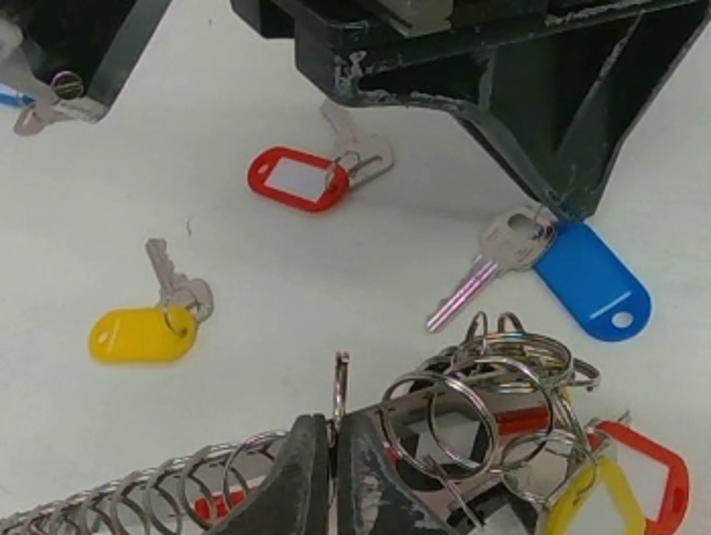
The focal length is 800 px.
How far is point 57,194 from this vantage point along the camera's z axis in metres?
0.37

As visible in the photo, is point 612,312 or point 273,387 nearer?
point 612,312

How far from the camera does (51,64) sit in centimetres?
14.2

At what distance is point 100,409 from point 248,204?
0.10 metres

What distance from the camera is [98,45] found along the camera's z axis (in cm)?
14.4

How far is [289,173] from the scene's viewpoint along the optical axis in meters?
0.32

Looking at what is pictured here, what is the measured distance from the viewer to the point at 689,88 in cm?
27.6

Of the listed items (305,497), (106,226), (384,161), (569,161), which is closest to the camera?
(305,497)

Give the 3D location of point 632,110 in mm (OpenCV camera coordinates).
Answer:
(76, -42, 220)

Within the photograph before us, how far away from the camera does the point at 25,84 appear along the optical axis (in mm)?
143

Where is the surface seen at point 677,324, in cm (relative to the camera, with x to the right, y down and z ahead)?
(9.4, 1.7, 23.1)

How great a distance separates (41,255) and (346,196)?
0.471ft

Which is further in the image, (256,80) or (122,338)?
(256,80)

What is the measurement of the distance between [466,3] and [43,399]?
0.746ft

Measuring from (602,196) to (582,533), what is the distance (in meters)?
0.11

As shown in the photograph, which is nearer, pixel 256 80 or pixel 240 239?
pixel 240 239

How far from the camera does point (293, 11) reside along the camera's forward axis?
16.2cm

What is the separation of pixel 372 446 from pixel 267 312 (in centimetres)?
16.8

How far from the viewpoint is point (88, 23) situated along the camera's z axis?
0.14m

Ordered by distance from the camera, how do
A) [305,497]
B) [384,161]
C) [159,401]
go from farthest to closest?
[384,161] > [159,401] > [305,497]

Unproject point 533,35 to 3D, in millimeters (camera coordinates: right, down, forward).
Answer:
(37, -48, 168)

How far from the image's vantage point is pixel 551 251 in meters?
0.26

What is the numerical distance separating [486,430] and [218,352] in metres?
0.14
